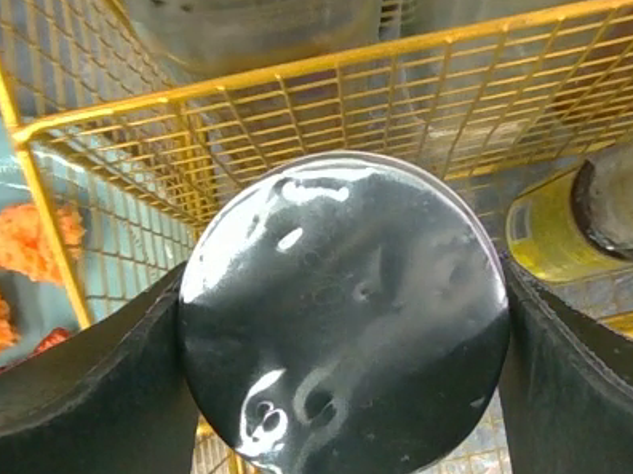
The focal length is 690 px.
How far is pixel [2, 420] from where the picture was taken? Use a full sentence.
In this image, the depth of pixel [2, 420] is roughly 0.070 meters.
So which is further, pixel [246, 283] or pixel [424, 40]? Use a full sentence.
Comparing pixel [246, 283] with pixel [424, 40], the object at greater depth is pixel [424, 40].
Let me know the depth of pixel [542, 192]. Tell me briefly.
The photo places pixel [542, 192] at a depth of 0.243 meters.
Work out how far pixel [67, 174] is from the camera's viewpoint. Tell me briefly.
The distance between the lens and pixel [67, 174] is 0.352 meters.
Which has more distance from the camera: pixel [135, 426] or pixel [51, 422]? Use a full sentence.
Between pixel [51, 422] and pixel [135, 426], the one lying at greater depth is pixel [135, 426].
